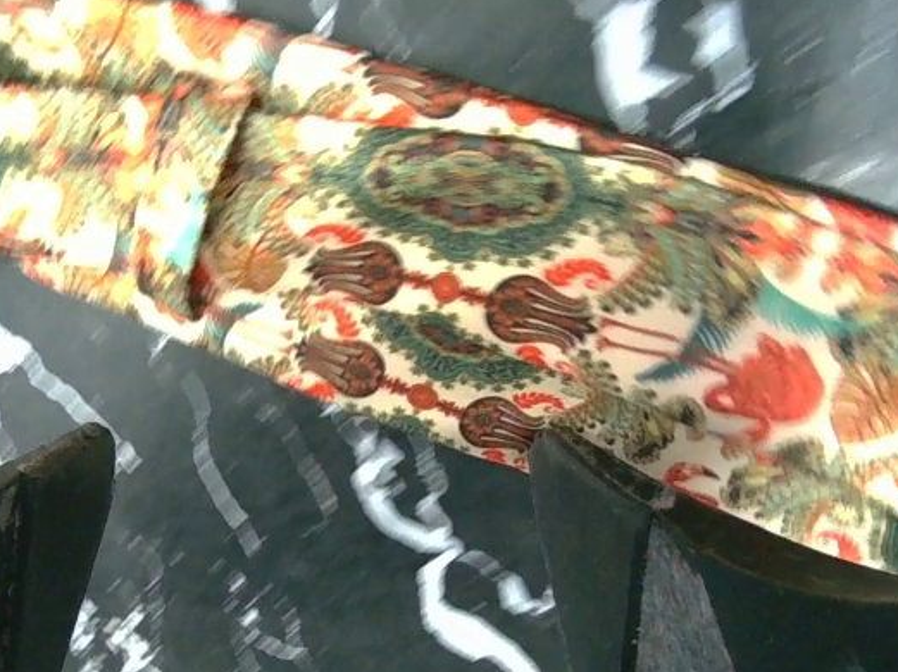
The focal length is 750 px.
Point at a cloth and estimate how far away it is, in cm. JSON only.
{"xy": [495, 274], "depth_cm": 13.1}
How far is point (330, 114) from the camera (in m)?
0.13
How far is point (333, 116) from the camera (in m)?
0.13
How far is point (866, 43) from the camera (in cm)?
10.5
